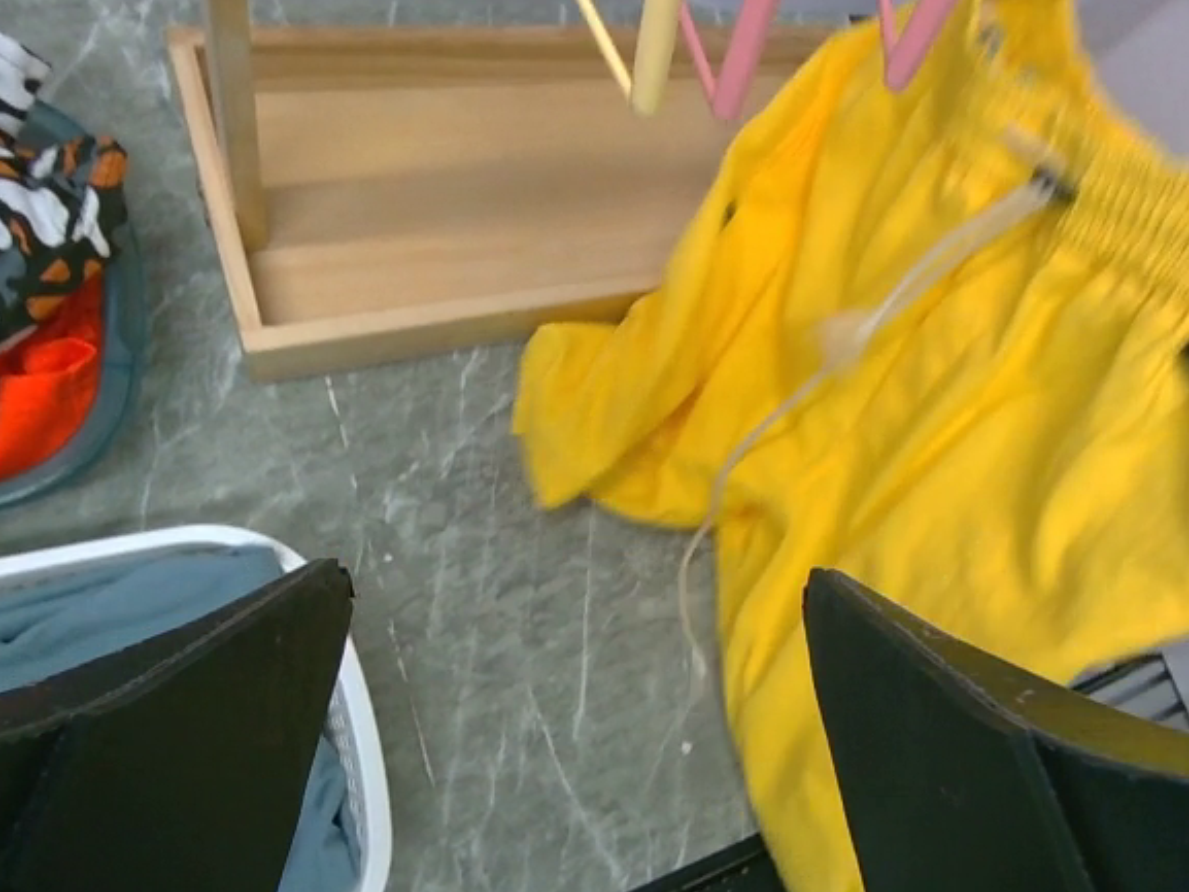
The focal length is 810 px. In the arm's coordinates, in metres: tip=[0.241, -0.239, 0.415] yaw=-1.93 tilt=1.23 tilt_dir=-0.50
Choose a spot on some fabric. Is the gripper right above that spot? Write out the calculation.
Fabric: at (27, 400)
Spot straight below the gripper: (368, 702)
Error right in the image ≈ -0.195 m
Error up in the image ≈ 0.140 m
Image right, in the arm's axes = (cos(yaw), sin(yaw)) = (cos(-1.93), sin(-1.93)) = (-0.352, -0.936)
Image up, in the arm's axes = (-sin(yaw), cos(yaw)) = (0.936, -0.352)
Move = error right × image right + error up × image up = -0.195 × (-0.352, -0.936) + 0.140 × (0.936, -0.352) = (0.200, 0.133) m
Goal = tip + move = (0.241, -0.239) + (0.200, 0.133) = (0.441, -0.106) m
Length of the move = √(0.200² + 0.133²) = 0.240 m
Lined up (within 0.02 m)? 0.240 ≥ 0.02, so no
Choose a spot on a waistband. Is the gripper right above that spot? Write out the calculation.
Waistband: at (1177, 223)
Spot straight below the gripper: (368, 702)
Error right in the image ≈ 0.268 m
Error up in the image ≈ 0.180 m
Image right, in the arm's axes = (cos(yaw), sin(yaw)) = (cos(-1.93), sin(-1.93)) = (-0.352, -0.936)
Image up, in the arm's axes = (-sin(yaw), cos(yaw)) = (0.936, -0.352)
Move = error right × image right + error up × image up = 0.268 × (-0.352, -0.936) + 0.180 × (0.936, -0.352) = (0.074, -0.314) m
Goal = tip + move = (0.241, -0.239) + (0.074, -0.314) = (0.315, -0.553) m
Length of the move = √(0.074² + (-0.314)²) = 0.323 m
Lined up (within 0.02 m)? 0.323 ≥ 0.02, so no
